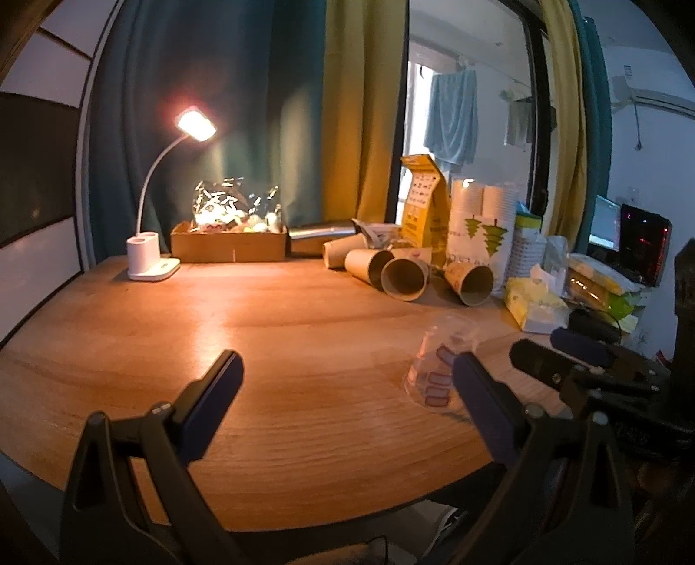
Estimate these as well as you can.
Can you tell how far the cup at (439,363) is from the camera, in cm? Around 20.5cm
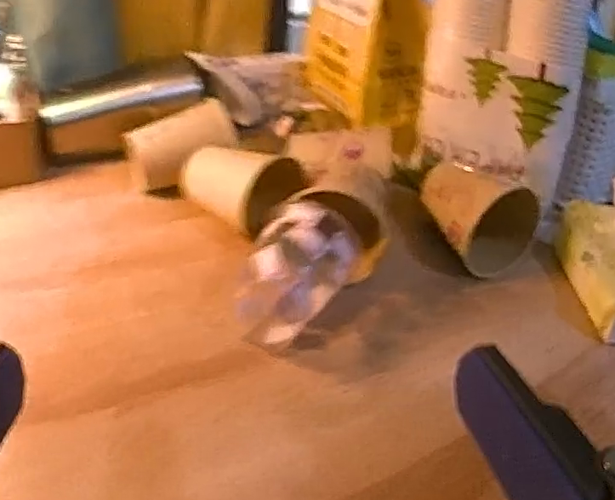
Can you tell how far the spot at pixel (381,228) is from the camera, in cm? Around 33.8cm
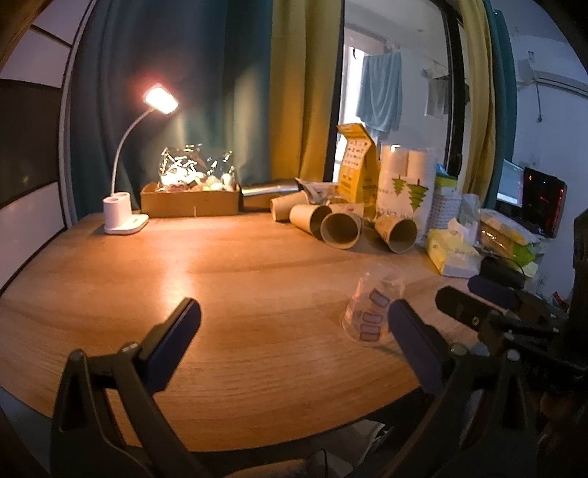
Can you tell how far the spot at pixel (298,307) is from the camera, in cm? Around 26.6cm
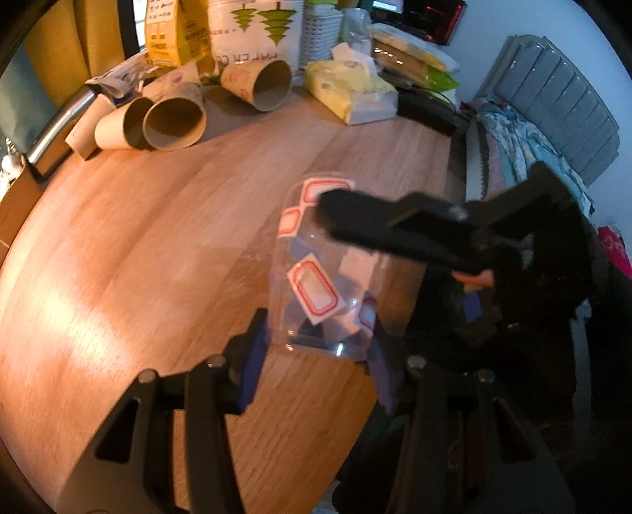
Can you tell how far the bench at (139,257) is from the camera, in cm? Around 17.7cm
